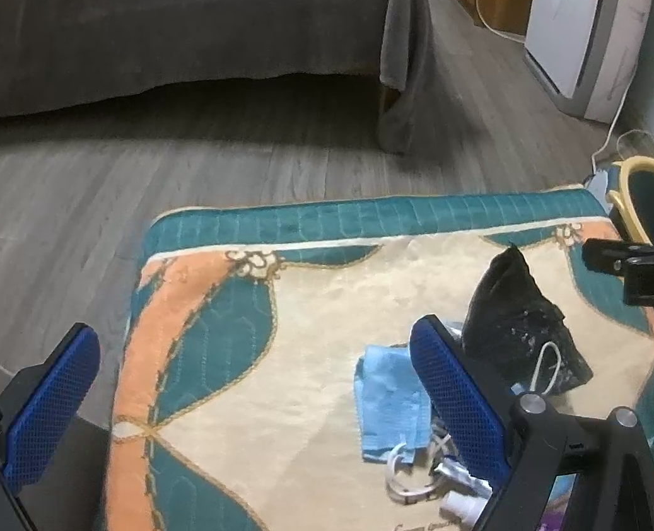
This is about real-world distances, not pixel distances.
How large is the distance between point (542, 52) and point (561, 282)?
1098 mm

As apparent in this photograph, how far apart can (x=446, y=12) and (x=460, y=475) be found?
176.9 cm

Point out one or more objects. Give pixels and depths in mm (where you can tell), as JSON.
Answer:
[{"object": "white cord", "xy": [396, 486]}, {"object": "white appliance", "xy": [583, 7]}, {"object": "blue mask", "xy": [388, 399], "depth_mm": 259}, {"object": "wooden floor", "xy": [131, 172], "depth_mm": 748}, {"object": "bag", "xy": [521, 321], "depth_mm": 271}]

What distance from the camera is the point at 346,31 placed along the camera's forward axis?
0.64 m

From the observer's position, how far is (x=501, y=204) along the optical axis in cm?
38.0

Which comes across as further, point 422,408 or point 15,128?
point 15,128

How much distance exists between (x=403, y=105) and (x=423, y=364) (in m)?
0.73

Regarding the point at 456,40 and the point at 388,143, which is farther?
the point at 456,40

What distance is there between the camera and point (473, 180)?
2.504 feet

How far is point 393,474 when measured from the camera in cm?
24.2

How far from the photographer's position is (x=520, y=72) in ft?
3.59

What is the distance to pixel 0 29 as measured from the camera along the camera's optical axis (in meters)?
0.59

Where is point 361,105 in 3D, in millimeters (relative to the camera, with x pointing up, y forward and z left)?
(390, 906, -94)

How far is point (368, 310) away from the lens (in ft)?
1.06

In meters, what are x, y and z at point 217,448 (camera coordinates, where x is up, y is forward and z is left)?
(-0.134, 0.250, 0.072)

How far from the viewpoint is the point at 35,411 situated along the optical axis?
0.06 m

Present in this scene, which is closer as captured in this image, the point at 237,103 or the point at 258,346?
the point at 258,346

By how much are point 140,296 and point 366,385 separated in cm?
21.0
